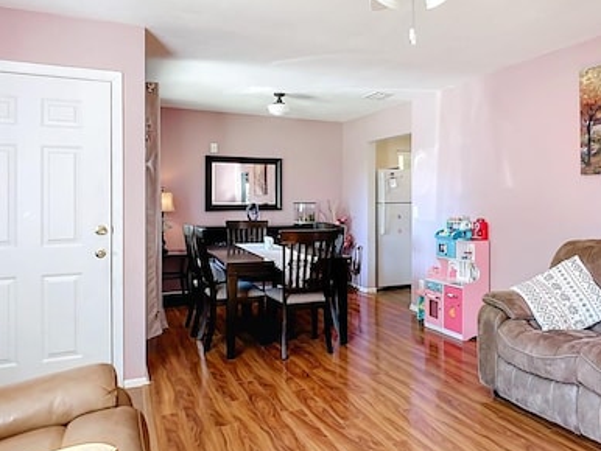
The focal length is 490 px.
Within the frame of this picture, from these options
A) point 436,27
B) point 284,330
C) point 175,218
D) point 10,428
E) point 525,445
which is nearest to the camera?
point 10,428

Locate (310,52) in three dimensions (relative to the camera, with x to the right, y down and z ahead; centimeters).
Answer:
(9, -139, 383)

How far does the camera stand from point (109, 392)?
203 centimetres

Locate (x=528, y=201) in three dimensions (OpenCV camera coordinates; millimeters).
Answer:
(1897, -199, 3791)

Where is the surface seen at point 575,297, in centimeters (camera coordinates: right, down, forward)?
(168, 44, 277)

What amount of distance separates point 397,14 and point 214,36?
53.2 inches

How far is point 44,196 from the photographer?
10.7ft

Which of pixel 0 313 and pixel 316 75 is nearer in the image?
pixel 0 313

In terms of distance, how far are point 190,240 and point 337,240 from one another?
5.14ft

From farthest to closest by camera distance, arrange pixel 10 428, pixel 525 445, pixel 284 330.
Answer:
pixel 284 330, pixel 525 445, pixel 10 428

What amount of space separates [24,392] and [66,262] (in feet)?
4.96

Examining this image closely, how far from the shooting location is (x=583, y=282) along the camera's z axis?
2.82m

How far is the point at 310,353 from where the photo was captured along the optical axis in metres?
4.04

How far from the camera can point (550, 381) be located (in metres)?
2.45

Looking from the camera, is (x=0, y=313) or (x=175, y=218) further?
(x=175, y=218)

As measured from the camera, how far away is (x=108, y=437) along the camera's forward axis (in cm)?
172

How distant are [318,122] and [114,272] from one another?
437 centimetres

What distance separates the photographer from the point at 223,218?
672 centimetres

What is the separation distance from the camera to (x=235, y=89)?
17.1 ft

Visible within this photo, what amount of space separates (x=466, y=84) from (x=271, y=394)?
3.29 meters

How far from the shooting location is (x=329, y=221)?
283 inches

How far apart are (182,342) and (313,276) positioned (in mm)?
1389

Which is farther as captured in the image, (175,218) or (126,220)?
(175,218)
